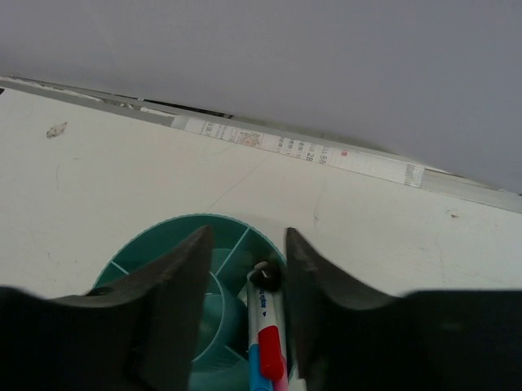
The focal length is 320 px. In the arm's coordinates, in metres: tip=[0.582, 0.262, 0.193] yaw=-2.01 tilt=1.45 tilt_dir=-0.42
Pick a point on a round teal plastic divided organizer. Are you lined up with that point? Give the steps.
Round teal plastic divided organizer: pixel (216, 345)
Where the gripper would land if lowered vertically: (266, 282)
Offset right in the picture: about -0.026 m
Offset up in the picture: about -0.040 m
Picture right, in the arm's axes = (cos(yaw), sin(yaw)) = (cos(-2.01), sin(-2.01)) = (-0.425, -0.905)
Picture up, in the arm's axes = (-sin(yaw), cos(yaw)) = (0.905, -0.425)
Move = offset right * picture right + offset up * picture up = -0.026 * (-0.425, -0.905) + (-0.040) * (0.905, -0.425) = (-0.025, 0.041) m
Goal = tip + move = (0.582, 0.262) + (-0.025, 0.041) = (0.557, 0.303) m
Length of the move = sqrt((-0.025)^2 + 0.041^2) = 0.048 m
Lined up (within 0.02 m)? 0.048 >= 0.02, so no
